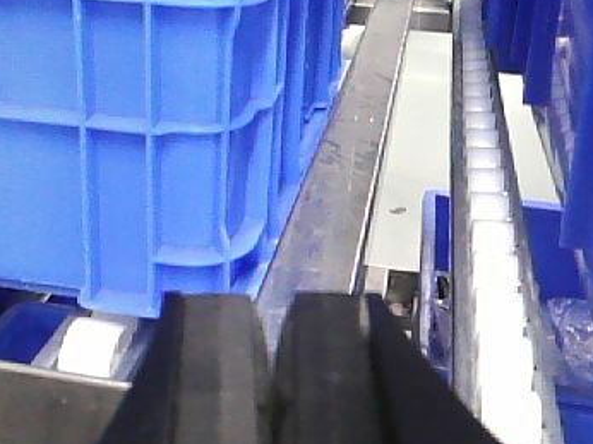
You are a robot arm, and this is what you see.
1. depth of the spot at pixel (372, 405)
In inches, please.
I'd say 3.7 in.
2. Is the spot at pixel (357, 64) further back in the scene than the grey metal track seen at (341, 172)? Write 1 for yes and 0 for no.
1
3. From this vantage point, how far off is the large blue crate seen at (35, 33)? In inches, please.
Looks like 11.8 in.
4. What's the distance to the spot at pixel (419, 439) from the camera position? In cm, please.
I'd say 8.4 cm.
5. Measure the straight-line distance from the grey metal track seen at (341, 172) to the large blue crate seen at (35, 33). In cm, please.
Just about 20.7 cm.
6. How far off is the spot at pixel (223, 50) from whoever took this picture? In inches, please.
That's 11.7 in.
